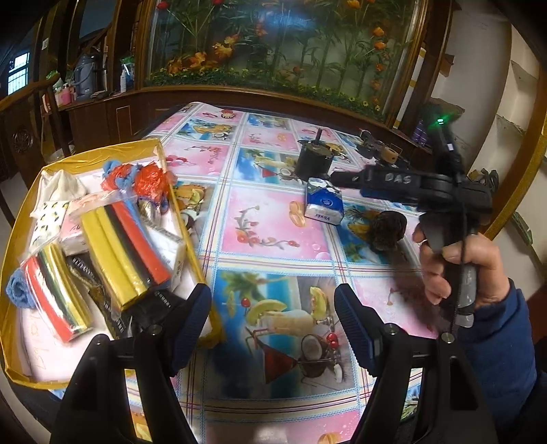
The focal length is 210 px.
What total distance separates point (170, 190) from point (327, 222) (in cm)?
20.9

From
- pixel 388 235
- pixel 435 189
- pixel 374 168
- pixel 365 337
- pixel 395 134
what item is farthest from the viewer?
pixel 395 134

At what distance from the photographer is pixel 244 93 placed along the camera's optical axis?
1099 millimetres

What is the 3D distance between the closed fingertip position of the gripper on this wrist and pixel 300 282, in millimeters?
91

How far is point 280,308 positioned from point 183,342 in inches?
5.05

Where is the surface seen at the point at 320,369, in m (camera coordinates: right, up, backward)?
(0.041, -0.121, -0.151)

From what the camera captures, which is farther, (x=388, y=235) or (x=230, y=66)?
(x=230, y=66)

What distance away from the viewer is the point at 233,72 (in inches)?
41.99

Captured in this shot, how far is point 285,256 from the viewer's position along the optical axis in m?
0.236

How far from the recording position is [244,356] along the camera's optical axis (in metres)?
0.151

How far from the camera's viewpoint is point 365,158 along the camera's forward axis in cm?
53.4

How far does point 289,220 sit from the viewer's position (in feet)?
0.918

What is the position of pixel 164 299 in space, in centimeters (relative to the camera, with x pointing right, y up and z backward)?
(-8.6, -5.5, -14.3)

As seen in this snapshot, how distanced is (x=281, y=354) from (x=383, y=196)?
0.557 feet

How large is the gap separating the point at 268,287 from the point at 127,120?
155.8 centimetres

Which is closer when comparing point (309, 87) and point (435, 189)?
point (435, 189)

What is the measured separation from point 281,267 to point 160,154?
9.53 inches

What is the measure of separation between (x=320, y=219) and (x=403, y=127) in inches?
66.41

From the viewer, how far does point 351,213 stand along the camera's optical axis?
1.059 ft

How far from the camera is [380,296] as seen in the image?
0.717 ft

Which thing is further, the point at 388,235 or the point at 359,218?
the point at 359,218

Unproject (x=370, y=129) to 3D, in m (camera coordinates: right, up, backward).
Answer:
(0.694, 0.720, -1.269)

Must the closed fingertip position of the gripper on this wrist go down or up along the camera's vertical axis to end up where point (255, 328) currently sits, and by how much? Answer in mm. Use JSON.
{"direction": "down", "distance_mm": 52}

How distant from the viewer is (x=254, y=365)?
0.146 meters

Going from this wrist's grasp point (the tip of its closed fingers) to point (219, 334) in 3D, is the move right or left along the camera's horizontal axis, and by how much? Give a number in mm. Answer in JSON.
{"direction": "left", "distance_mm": 36}

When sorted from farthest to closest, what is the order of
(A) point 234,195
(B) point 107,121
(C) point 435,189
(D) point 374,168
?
(B) point 107,121 → (A) point 234,195 → (D) point 374,168 → (C) point 435,189

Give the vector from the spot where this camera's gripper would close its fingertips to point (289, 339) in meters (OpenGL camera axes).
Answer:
(0.015, -0.062, -0.038)
